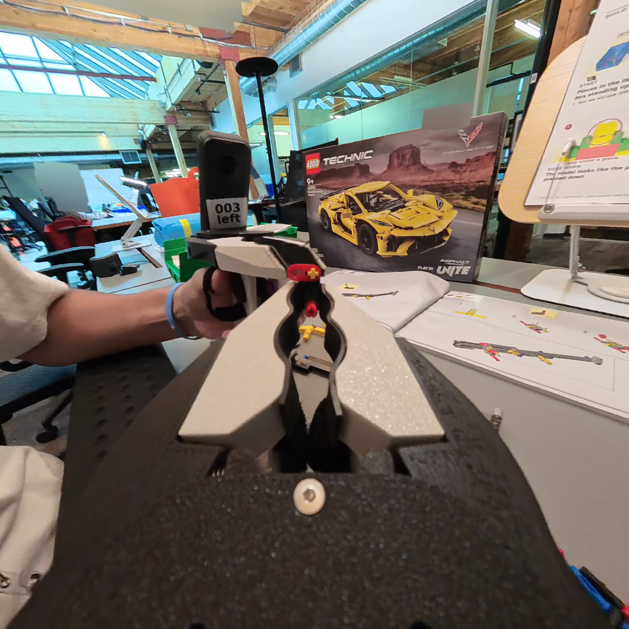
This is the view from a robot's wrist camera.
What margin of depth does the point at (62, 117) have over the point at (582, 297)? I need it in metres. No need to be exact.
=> Estimated 4.43 m.
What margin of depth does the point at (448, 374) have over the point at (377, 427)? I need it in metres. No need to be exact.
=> Estimated 0.22 m.
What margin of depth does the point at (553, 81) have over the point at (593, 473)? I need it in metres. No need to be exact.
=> Estimated 0.18 m.
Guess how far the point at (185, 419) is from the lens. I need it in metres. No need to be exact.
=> Estimated at 0.07 m.
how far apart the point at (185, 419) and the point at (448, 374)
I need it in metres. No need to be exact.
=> My estimate is 0.28 m.
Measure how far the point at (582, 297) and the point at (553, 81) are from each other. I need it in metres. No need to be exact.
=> Roughly 0.31 m in a straight line.
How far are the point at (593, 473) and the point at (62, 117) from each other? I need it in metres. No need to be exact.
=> They're about 7.64 m apart.
